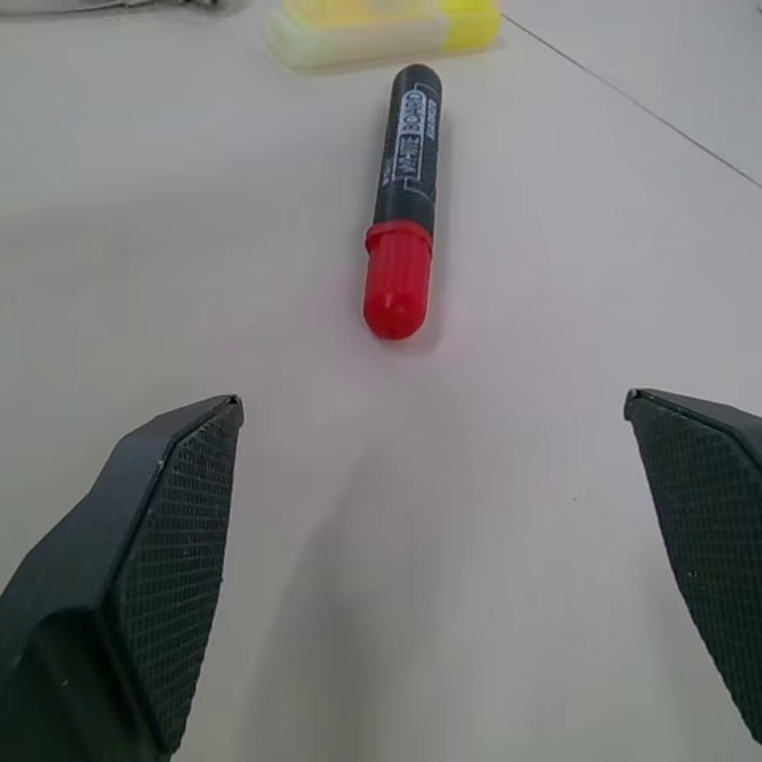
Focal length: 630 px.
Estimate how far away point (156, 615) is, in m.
0.07
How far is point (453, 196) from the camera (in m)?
0.21
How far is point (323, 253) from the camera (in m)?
0.18
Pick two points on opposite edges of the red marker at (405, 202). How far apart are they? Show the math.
Real size ≈ 1.7 cm
Endpoints: (377, 200), (434, 204)
Size in the image = √((434 - 377)² + (204 - 200)²) = 57 px
